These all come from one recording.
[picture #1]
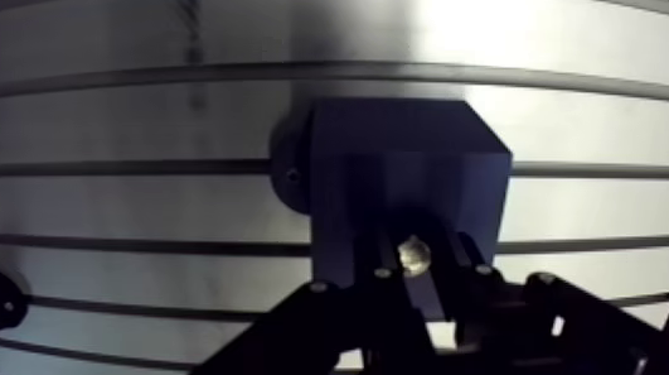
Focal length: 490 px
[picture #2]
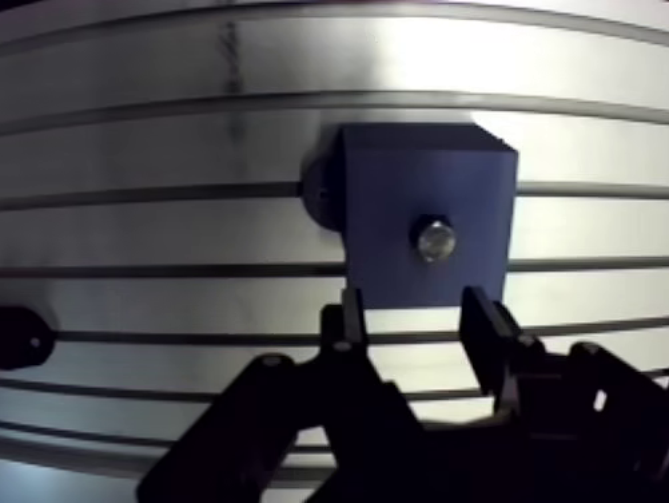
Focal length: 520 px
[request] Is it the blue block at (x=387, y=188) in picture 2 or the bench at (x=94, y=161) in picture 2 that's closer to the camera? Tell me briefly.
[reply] It looks like the blue block is nearer.
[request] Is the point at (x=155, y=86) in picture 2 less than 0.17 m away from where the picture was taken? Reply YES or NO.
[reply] NO
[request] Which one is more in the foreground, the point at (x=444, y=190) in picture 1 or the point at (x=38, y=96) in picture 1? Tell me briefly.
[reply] The point at (x=444, y=190) in picture 1.
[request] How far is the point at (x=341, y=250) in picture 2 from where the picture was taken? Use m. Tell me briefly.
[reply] Estimated at 0.301 m.
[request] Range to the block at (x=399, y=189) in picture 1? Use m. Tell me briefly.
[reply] Approximately 0.176 m.
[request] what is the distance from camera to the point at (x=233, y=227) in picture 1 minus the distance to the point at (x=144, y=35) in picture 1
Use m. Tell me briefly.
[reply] About 0.046 m further away.
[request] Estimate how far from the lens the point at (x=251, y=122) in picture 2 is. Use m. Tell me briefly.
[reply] The depth is 0.270 m.
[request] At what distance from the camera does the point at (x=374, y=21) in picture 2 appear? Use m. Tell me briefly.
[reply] Roughly 0.249 m from the viewpoint.
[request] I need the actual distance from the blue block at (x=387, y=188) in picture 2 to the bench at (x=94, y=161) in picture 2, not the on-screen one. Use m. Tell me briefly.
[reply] Roughly 0.178 m in a straight line.
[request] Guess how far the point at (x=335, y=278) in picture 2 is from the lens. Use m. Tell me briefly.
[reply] About 0.309 m.
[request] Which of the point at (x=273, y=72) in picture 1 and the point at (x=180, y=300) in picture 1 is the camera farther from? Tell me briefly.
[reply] The point at (x=180, y=300) in picture 1 is deeper.
